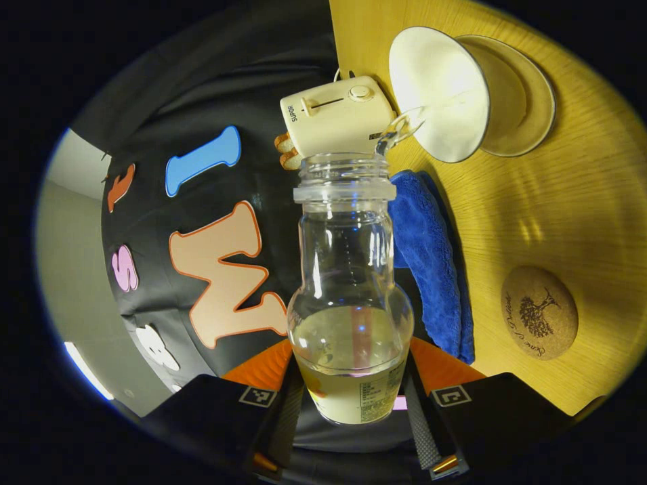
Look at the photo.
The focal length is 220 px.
From the lens, the bottle located at (349,269) is about 8.8 cm away.
From the lens, the spot at pixel (178,324) is about 60.2 cm away.
From the lens, the spot at pixel (404,166) is about 38.2 cm away.
From the lens, the spot at pixel (424,107) is about 11.5 cm away.
From the lens, the spot at pixel (479,227) is about 19.3 cm away.
From the lens, the spot at pixel (221,267) is about 56.5 cm away.
